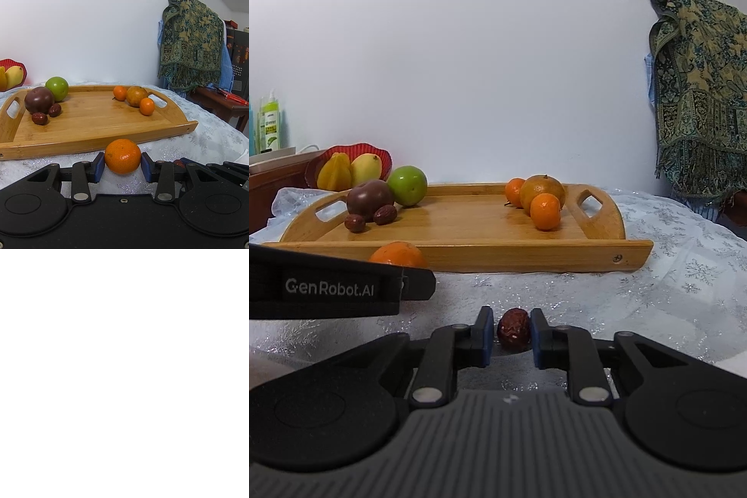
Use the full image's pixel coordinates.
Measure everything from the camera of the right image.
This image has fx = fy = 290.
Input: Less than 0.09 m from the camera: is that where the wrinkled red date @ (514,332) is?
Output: No.
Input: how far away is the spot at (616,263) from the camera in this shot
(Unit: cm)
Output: 21.5 cm.
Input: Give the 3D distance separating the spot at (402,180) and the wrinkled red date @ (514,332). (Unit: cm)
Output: 30.4 cm.
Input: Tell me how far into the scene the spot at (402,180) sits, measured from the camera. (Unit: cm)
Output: 36.6 cm.
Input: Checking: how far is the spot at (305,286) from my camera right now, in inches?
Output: 2.6 in.
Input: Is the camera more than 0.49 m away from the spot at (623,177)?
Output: Yes.
